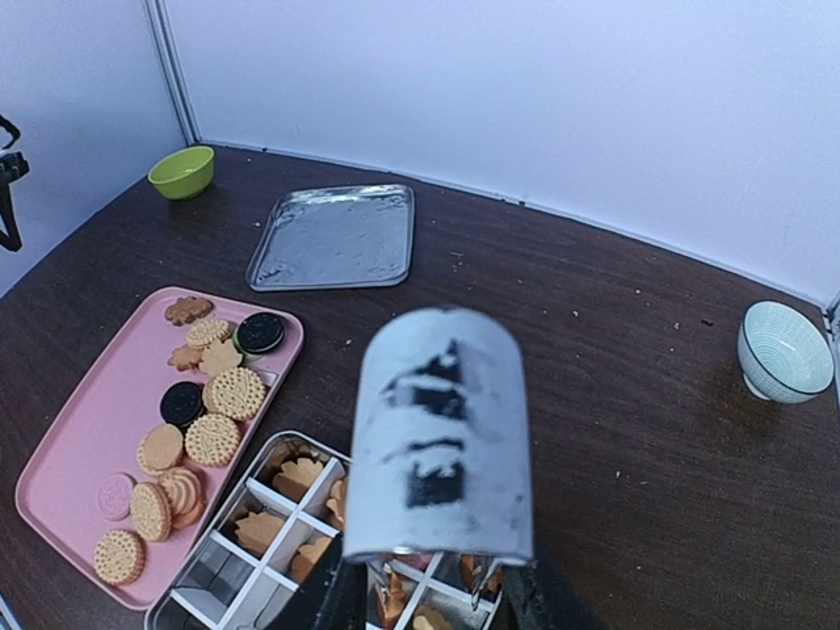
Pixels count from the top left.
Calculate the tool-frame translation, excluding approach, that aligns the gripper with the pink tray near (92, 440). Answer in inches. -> 12.7 inches to the left and 6.3 inches down.
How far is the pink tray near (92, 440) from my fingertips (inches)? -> Roughly 16.1 inches.
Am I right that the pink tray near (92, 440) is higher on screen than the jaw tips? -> Yes.
